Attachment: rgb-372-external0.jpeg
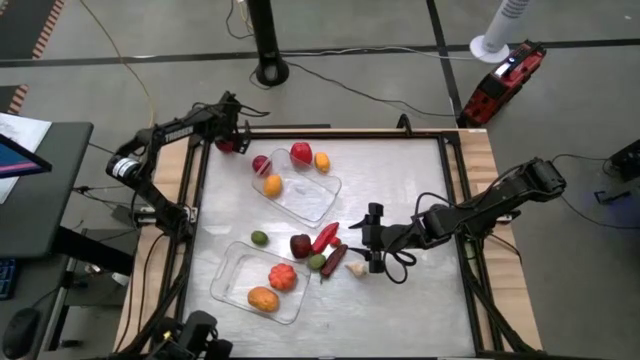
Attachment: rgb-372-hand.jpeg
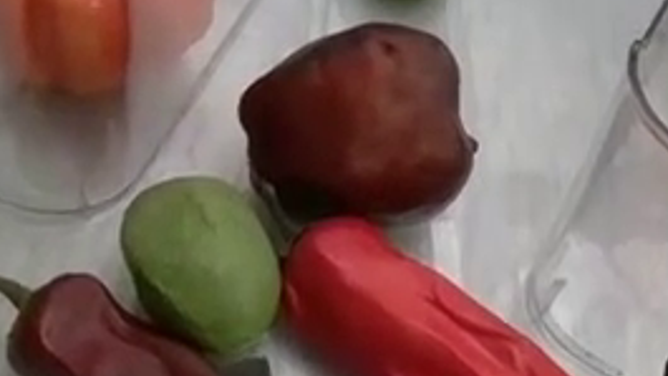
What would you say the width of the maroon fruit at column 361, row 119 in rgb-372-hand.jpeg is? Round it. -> 7 cm
